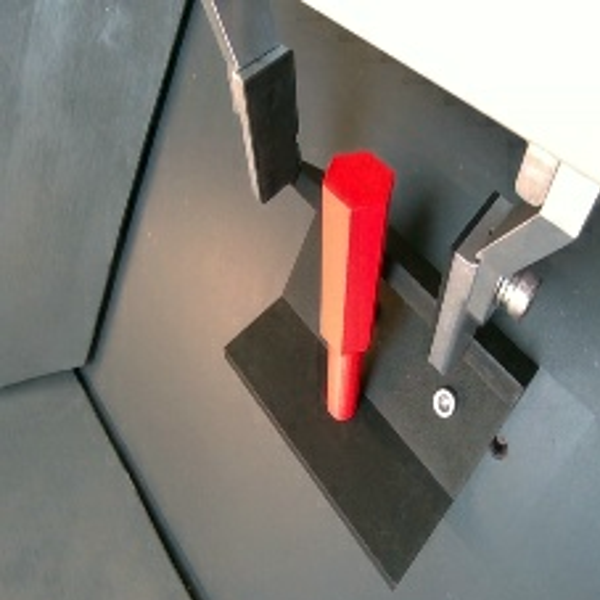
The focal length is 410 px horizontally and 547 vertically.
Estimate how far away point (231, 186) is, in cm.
25.9
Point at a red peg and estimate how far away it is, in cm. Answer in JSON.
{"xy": [358, 186], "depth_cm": 12.2}
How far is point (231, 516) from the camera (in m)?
0.272
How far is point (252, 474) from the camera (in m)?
0.260
